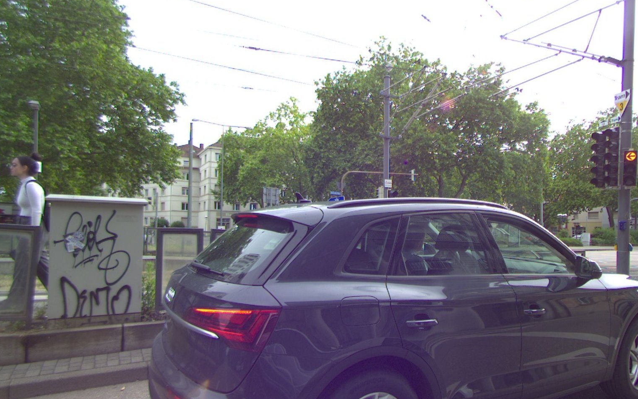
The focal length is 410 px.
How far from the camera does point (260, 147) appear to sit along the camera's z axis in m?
58.1

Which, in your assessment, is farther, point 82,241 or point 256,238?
point 82,241

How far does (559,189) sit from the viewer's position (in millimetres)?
69693

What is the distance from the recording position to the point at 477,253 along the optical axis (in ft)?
8.52

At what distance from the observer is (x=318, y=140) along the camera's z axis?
47028 millimetres

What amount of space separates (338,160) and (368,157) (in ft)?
12.6

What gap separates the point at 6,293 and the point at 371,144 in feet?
135

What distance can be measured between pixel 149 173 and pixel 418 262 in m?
32.9

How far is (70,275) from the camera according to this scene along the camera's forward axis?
4160 mm

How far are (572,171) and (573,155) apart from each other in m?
3.29

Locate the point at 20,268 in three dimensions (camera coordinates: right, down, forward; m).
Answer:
(-2.78, 0.63, 4.06)

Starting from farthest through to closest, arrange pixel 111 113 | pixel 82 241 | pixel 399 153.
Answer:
1. pixel 399 153
2. pixel 111 113
3. pixel 82 241

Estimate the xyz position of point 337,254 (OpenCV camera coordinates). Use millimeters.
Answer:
(104, 290, 2240)

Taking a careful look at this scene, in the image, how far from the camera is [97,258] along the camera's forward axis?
4.24 metres

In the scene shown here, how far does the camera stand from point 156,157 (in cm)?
3418

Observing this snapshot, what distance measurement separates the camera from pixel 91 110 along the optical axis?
29.3 metres

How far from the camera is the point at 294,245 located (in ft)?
7.10

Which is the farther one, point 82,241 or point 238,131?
point 238,131

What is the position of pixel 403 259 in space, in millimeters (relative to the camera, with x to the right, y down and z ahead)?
(752, 511, 3588)

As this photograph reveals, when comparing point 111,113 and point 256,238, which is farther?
point 111,113

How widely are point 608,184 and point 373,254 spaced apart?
32.1ft

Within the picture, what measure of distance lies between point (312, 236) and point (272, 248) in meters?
0.22

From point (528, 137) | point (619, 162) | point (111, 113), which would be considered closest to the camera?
point (619, 162)
